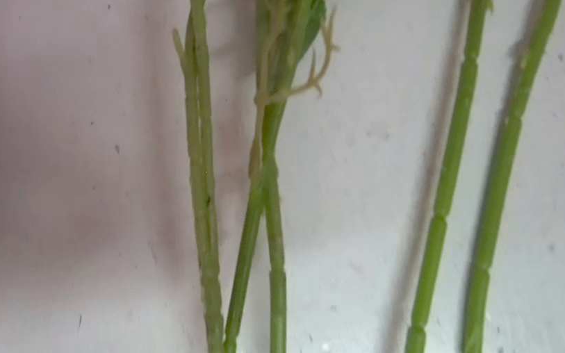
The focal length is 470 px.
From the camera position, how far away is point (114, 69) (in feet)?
0.513

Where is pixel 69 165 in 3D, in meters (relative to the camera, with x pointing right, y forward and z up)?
(-0.076, 0.155, 0.004)

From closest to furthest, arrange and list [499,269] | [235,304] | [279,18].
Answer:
[279,18] < [235,304] < [499,269]

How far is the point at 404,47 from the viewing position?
0.174m

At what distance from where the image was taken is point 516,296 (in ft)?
0.603

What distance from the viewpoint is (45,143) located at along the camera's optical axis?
0.153 m

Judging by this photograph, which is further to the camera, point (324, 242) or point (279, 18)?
point (324, 242)

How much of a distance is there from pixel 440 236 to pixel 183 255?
87mm

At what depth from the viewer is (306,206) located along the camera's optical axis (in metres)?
0.170

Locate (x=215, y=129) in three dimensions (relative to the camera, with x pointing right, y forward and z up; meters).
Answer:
(-0.025, 0.163, 0.016)

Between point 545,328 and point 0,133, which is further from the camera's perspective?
point 545,328

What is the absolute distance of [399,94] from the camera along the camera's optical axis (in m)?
0.174

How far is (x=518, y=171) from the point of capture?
0.598 feet

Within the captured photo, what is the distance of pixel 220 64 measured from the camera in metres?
0.163

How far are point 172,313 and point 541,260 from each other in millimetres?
129

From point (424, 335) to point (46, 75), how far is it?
0.507ft

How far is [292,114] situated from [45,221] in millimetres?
95

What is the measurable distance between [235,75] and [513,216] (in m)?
0.107

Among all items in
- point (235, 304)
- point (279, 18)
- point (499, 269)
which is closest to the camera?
point (279, 18)

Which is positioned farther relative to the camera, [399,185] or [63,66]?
[399,185]

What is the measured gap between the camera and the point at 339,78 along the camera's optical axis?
0.559ft

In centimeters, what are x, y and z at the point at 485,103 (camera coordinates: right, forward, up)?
(6.8, 18.0, 2.4)
